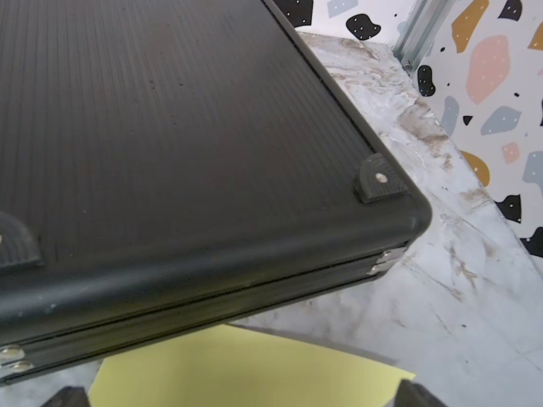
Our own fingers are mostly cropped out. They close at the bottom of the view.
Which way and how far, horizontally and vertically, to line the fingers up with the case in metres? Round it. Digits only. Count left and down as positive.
[0.03, -0.04]
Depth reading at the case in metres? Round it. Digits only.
0.13
